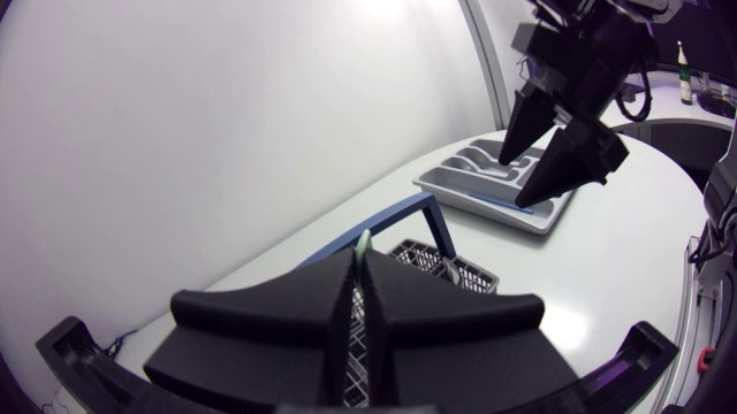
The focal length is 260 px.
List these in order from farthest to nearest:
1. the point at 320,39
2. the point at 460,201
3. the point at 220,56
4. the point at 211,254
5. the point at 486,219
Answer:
1. the point at 320,39
2. the point at 211,254
3. the point at 220,56
4. the point at 460,201
5. the point at 486,219

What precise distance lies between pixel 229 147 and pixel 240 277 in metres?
0.35

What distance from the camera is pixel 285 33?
0.65 meters

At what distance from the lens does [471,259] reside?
1.332 feet

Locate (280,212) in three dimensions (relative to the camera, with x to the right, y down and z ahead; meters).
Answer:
(-0.225, 0.071, 0.736)

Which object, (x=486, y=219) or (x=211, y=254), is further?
(x=211, y=254)

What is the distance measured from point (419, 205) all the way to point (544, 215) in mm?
350

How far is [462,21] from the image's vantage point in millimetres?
1007

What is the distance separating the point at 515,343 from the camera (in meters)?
0.03

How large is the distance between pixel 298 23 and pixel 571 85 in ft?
2.45

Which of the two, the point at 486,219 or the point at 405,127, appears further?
the point at 405,127

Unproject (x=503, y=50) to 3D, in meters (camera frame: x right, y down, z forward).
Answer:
(0.891, -0.841, 1.249)

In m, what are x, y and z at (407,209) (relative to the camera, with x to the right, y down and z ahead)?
(0.043, 0.019, 0.225)

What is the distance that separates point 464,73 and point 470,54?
0.407 ft

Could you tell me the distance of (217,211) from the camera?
2.094 feet

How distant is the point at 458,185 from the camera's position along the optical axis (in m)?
0.61

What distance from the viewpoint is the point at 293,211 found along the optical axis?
2.477ft

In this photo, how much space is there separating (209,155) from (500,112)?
3.240 ft

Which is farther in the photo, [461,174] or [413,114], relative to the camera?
[413,114]

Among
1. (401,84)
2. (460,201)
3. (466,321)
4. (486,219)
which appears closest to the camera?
(466,321)

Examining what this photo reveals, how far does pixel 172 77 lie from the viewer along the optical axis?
0.51m

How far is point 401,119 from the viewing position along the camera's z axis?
2.964ft

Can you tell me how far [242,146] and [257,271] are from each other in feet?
1.10
